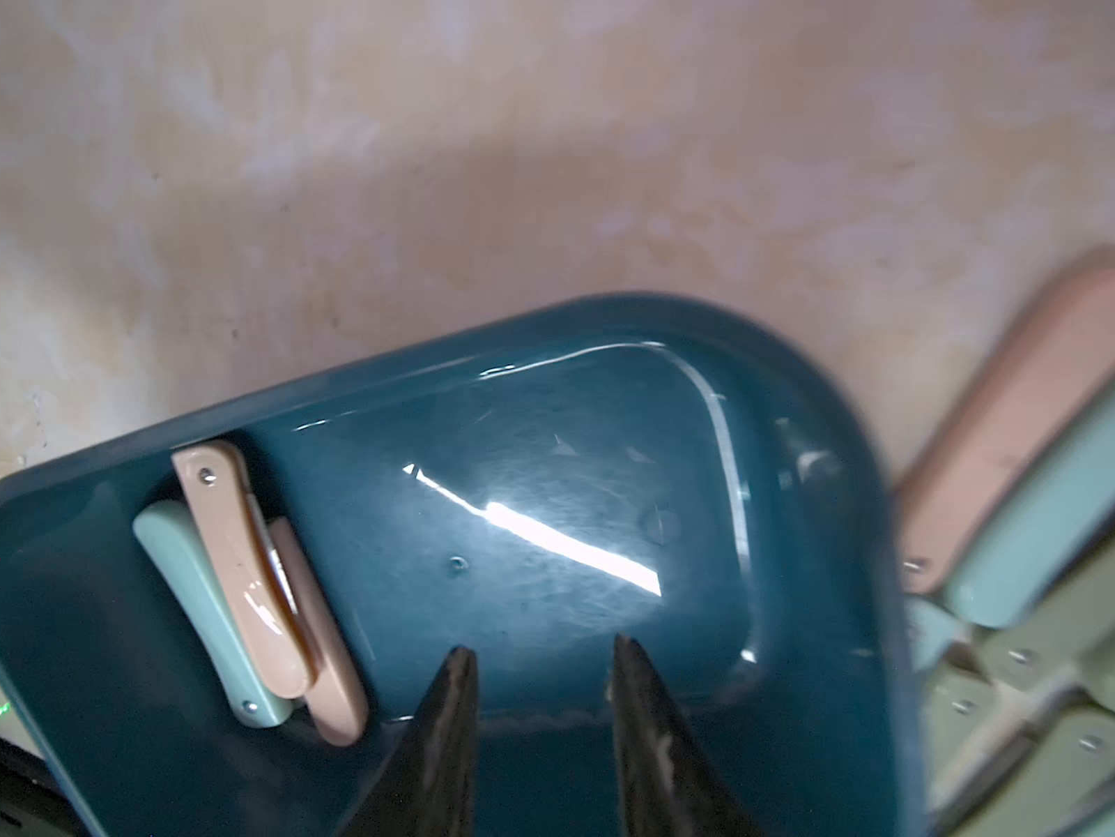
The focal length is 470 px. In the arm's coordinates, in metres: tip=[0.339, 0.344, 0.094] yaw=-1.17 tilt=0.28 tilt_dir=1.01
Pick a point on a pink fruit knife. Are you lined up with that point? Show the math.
Pink fruit knife: pixel (237, 565)
Going straight down, the gripper lands at: (585, 514)
Gap right in the picture ≈ -0.123 m
Gap up in the picture ≈ -0.018 m
Picture right, in the arm's axes = (cos(yaw), sin(yaw)) = (cos(-1.17), sin(-1.17)) = (0.390, -0.921)
Picture up, in the arm's axes = (-sin(yaw), cos(yaw)) = (0.921, 0.390)
Move = gap right × picture right + gap up × picture up = -0.123 × (0.390, -0.921) + (-0.018) × (0.921, 0.390) = (-0.065, 0.106) m
New position = tip + move = (0.339, 0.344) + (-0.065, 0.106) = (0.274, 0.450) m
Distance to move = √((-0.065)² + 0.106²) = 0.124 m
Lined up (within 0.02 m)? 0.124 ≥ 0.02, so no
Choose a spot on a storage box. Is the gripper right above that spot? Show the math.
Storage box: pixel (526, 471)
Going straight down, the gripper lands at: (585, 514)
Gap right in the picture ≈ -0.021 m
Gap up in the picture ≈ 0.014 m
Picture right, in the arm's axes = (cos(yaw), sin(yaw)) = (cos(-1.17), sin(-1.17)) = (0.390, -0.921)
Picture up, in the arm's axes = (-sin(yaw), cos(yaw)) = (0.921, 0.390)
Move = gap right × picture right + gap up × picture up = -0.021 × (0.390, -0.921) + 0.014 × (0.921, 0.390) = (0.005, 0.025) m
New position = tip + move = (0.339, 0.344) + (0.005, 0.025) = (0.344, 0.369) m
Distance to move = √(0.005² + 0.025²) = 0.025 m
Lined up (within 0.02 m)? 0.025 ≥ 0.02, so no
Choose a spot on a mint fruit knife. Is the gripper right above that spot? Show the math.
Mint fruit knife: pixel (200, 601)
Going straight down, the gripper lands at: (585, 514)
Gap right in the picture ≈ -0.141 m
Gap up in the picture ≈ -0.034 m
Picture right, in the arm's axes = (cos(yaw), sin(yaw)) = (cos(-1.17), sin(-1.17)) = (0.390, -0.921)
Picture up, in the arm's axes = (-sin(yaw), cos(yaw)) = (0.921, 0.390)
Move = gap right × picture right + gap up × picture up = -0.141 × (0.390, -0.921) + (-0.034) × (0.921, 0.390) = (-0.086, 0.117) m
New position = tip + move = (0.339, 0.344) + (-0.086, 0.117) = (0.253, 0.461) m
Distance to move = √((-0.086)² + 0.117²) = 0.145 m
Lined up (within 0.02 m)? 0.145 ≥ 0.02, so no
